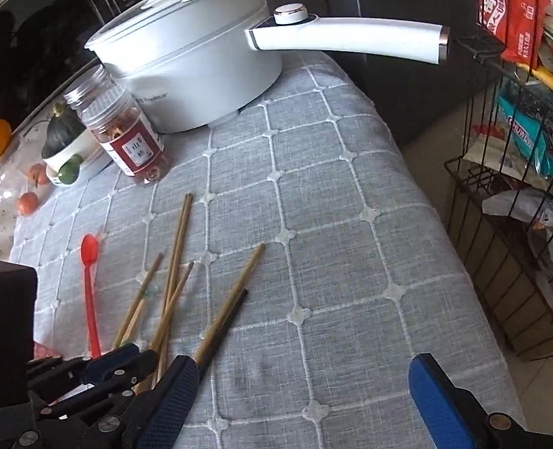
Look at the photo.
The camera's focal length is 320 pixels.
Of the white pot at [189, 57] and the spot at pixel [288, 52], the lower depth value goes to the white pot at [189, 57].
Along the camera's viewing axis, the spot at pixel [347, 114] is 32.8 cm out.
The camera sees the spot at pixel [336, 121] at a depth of 32.4 cm.
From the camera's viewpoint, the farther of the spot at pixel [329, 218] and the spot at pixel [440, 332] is the spot at pixel [329, 218].
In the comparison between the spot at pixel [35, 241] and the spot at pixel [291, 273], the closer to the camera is the spot at pixel [291, 273].
